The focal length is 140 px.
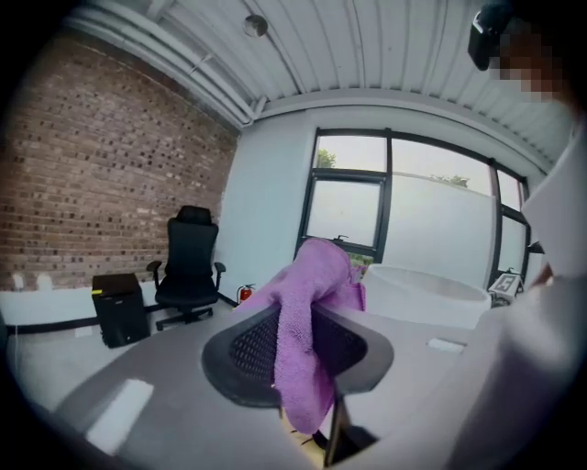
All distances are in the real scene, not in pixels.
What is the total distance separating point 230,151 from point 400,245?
2506 mm

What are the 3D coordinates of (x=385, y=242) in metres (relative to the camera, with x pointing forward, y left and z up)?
(1.280, -0.975, -0.088)

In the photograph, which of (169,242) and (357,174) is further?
(357,174)

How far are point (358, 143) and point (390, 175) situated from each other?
59.8cm

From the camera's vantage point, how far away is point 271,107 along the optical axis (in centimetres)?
149.3

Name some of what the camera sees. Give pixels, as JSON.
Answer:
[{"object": "purple cloth", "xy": [307, 304]}, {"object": "white bathtub", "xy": [426, 295]}]

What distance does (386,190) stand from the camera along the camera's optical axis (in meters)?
1.284

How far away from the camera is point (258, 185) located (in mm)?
1631

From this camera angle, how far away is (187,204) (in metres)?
1.367

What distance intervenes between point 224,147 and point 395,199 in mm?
2274

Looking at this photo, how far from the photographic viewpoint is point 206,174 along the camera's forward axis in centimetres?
151.9

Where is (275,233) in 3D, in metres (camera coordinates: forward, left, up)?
(1.496, 0.180, 0.008)

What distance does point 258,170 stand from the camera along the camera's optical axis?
165.0 cm

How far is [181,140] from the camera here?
1094mm

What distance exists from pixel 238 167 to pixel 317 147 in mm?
1126

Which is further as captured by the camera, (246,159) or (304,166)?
(246,159)

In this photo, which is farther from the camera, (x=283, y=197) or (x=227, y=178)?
(x=227, y=178)

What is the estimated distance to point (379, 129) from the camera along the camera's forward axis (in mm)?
1333
